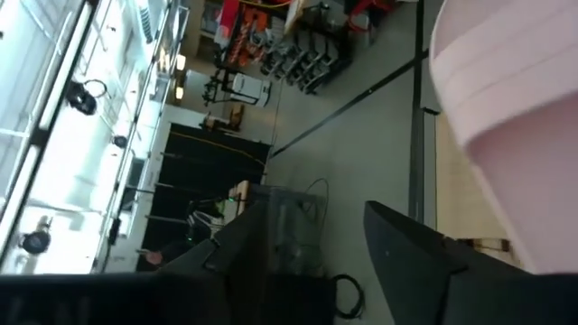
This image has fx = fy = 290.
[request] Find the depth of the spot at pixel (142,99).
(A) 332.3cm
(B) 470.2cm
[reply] (B)
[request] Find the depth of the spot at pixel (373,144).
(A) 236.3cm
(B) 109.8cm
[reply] (A)
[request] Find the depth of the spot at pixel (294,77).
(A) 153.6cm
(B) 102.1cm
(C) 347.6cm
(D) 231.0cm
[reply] (C)
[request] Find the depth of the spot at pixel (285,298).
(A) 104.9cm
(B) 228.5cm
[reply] (B)
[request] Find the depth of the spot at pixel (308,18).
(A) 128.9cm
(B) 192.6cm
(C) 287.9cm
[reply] (C)
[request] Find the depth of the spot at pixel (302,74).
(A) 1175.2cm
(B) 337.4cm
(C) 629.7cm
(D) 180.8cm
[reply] (B)
